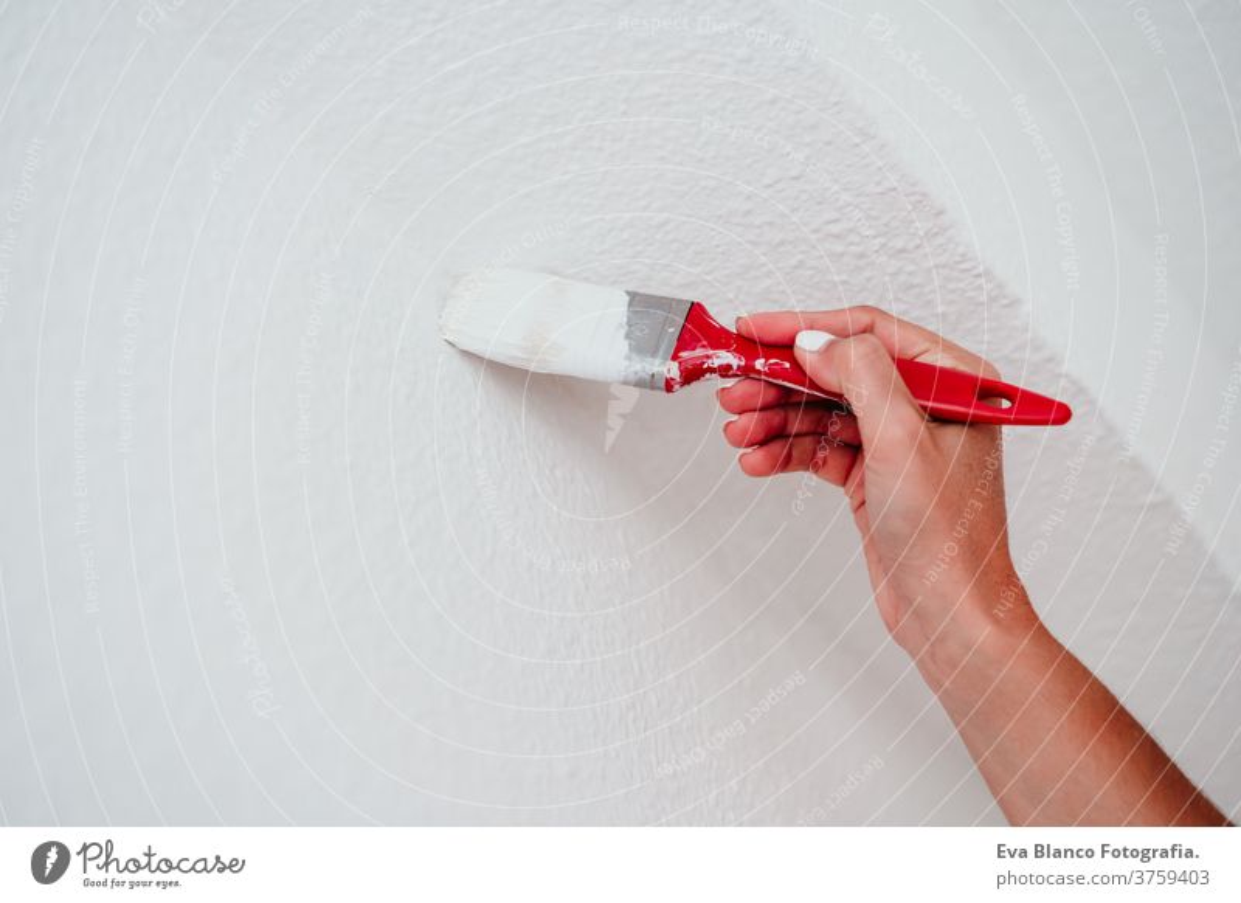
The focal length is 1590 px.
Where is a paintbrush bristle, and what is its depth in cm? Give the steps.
Position in the image: (540, 323)
Opposite edges: (447, 304), (627, 343)
Apparent size = sqrt((627 - 447)^2 + (343 - 304)^2) = 184 px
Actual size: about 6.9 cm
Depth = focal length * actual size / apparent size = 1590 * 6.9 / 184 = 59.6 cm
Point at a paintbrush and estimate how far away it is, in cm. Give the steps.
Position in the image: (678, 345)
Opposite edges: (445, 307), (1069, 415)
Apparent size = sqrt((1069 - 445)^2 + (415 - 307)^2) = 633 px
Actual size: about 23.7 cm
Depth = focal length * actual size / apparent size = 1590 * 23.7 / 633 = 59.5 cm
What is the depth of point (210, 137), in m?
0.582
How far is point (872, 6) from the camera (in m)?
0.651
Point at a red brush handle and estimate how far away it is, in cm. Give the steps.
Position in the image: (916, 374)
Opposite edges: (677, 346), (1071, 415)
Apparent size = sqrt((1071 - 677)^2 + (415 - 346)^2) = 400 px
Actual size: about 14.9 cm
Depth = focal length * actual size / apparent size = 1590 * 14.9 / 400 = 59.2 cm
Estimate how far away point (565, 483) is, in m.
0.660
